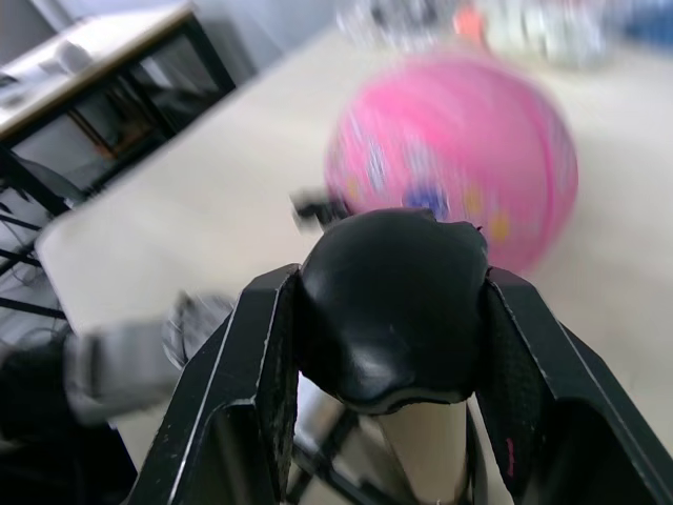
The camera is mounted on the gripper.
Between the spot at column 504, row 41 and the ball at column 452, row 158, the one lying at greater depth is the spot at column 504, row 41.
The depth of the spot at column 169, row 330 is 279 mm.
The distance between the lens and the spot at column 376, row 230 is 89 mm.
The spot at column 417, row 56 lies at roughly 648 mm from the camera.
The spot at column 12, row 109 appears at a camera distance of 1225 mm.
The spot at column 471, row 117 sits 245 mm from the camera.
